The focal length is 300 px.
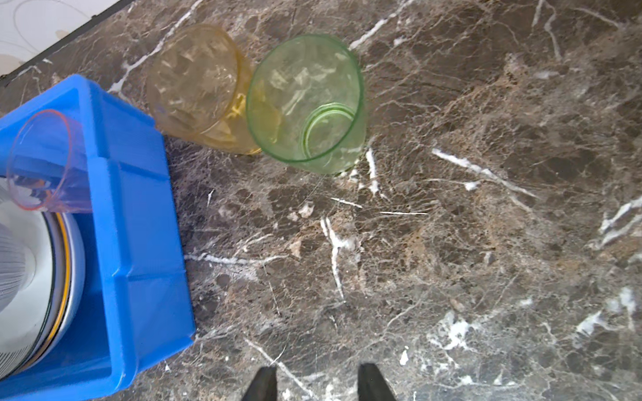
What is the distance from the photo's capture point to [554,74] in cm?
24.5

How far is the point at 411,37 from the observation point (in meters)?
0.281

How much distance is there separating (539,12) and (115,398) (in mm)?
543

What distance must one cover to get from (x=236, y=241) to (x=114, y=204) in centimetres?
11.1

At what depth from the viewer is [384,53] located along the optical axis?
0.938 feet

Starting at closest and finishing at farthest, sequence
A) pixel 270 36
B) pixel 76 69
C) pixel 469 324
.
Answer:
1. pixel 469 324
2. pixel 270 36
3. pixel 76 69

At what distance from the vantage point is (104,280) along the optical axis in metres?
0.220

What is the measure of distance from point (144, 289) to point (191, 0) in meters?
0.311

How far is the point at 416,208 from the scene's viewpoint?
26.2 cm

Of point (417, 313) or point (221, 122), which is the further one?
point (417, 313)

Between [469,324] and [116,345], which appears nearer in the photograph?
[116,345]

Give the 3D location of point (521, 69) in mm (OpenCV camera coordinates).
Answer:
(165, -101, 252)

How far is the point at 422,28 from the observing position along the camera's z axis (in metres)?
0.279

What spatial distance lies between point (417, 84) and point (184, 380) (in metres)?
0.355

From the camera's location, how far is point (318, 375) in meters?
0.268

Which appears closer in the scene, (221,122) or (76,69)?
(221,122)

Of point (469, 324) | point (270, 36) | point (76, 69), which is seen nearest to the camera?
point (469, 324)

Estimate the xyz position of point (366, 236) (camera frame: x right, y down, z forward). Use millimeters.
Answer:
(41, 31, 271)

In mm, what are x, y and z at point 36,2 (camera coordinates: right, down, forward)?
(-373, -243, 397)

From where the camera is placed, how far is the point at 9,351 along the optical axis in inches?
12.51

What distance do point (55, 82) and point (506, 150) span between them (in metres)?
0.549

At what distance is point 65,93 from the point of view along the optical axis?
25.8 cm

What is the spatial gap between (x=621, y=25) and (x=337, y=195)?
25.1 cm
